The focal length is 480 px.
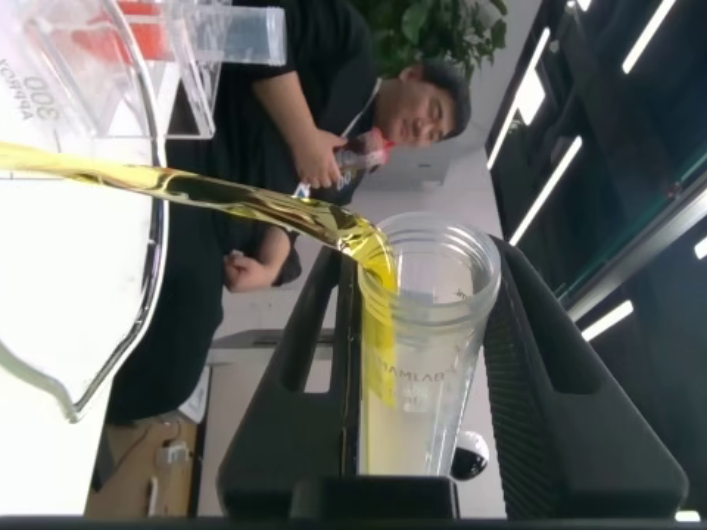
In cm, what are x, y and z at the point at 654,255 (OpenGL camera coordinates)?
(245.5, 7.8, -373.3)

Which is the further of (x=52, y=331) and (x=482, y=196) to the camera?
(x=482, y=196)

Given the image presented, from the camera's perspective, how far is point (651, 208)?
3578 millimetres

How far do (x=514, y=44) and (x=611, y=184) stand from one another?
1.848m

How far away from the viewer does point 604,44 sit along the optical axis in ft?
15.385

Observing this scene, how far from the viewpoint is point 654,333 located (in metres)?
4.040

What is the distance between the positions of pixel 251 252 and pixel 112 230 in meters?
0.862

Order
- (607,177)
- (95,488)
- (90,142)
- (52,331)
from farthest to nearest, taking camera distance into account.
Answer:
(607,177), (95,488), (90,142), (52,331)

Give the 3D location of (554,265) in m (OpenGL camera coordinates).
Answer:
(2.413, -0.010, -5.588)

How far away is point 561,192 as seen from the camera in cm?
543.1

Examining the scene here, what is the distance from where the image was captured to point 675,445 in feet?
12.547

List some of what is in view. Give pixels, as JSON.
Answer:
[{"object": "tube", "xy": [416, 354]}]

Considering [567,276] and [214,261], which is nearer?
[214,261]

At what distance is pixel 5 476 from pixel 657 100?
494.9 cm

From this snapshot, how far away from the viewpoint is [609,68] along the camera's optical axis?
462.8 centimetres

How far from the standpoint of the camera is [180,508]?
268.9cm

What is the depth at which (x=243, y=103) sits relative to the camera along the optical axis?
3.094 feet

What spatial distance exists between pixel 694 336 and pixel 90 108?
447.1 cm
